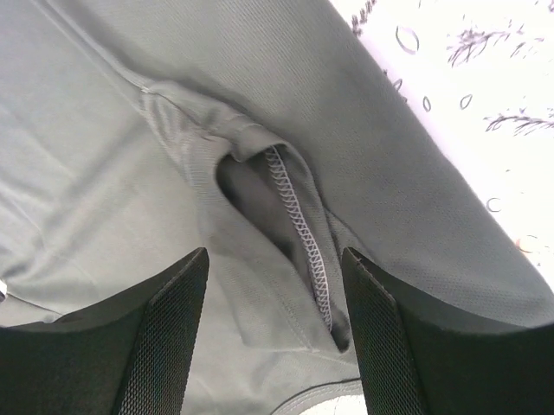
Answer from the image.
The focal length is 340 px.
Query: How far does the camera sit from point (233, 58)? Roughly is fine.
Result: 140 mm
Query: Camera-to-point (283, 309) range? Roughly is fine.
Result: 168 mm
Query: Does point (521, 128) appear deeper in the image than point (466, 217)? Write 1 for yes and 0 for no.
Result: 0
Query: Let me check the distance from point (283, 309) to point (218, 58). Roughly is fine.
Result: 119 mm
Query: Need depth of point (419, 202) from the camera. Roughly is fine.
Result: 143 mm
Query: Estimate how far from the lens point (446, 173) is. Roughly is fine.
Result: 134 mm
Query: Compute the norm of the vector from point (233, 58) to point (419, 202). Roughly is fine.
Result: 98 mm
